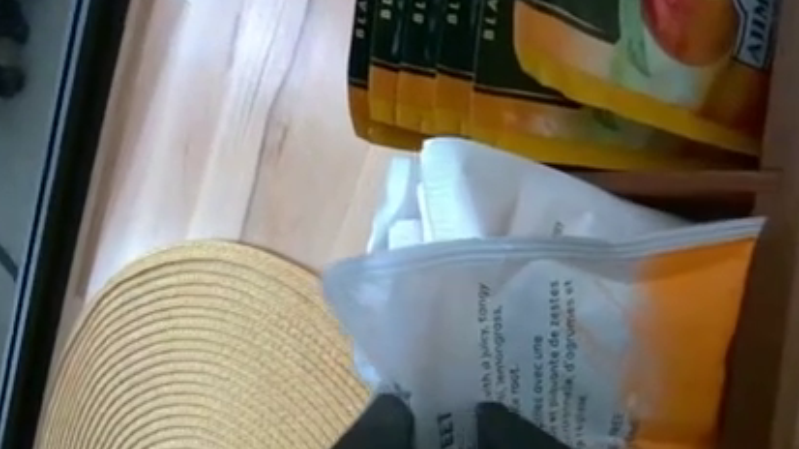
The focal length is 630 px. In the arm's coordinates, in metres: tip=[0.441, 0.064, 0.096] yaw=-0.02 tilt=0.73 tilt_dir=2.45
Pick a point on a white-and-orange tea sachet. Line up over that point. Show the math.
White-and-orange tea sachet: pixel (598, 331)
Going straight down, the gripper lands at: (448, 426)
Error right in the image ≈ 0.023 m
Error up in the image ≈ 0.016 m
Image right, in the arm's axes = (cos(yaw), sin(yaw)) = (cos(-0.02), sin(-0.02)) = (1.000, -0.020)
Image up, in the arm's axes = (-sin(yaw), cos(yaw)) = (0.020, 1.000)
Move = error right × image right + error up × image up = 0.023 × (1.000, -0.020) + 0.016 × (0.020, 1.000) = (0.023, 0.016) m
Goal = tip + move = (0.441, 0.064) + (0.023, 0.016) = (0.464, 0.080) m
Distance to move = √(0.023² + 0.016²) = 0.028 m
Lined up before the move (within 0.02 m)? 0.028 ≥ 0.02, so no
